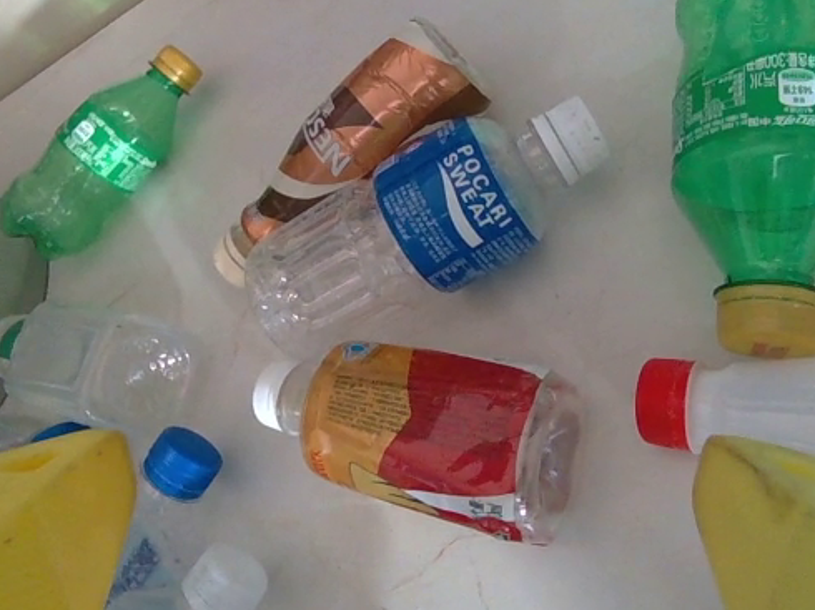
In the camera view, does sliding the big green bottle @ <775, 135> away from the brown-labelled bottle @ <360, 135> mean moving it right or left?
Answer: right
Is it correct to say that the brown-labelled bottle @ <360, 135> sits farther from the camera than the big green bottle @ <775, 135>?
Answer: yes
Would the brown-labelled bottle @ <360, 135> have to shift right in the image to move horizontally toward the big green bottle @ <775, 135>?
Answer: yes
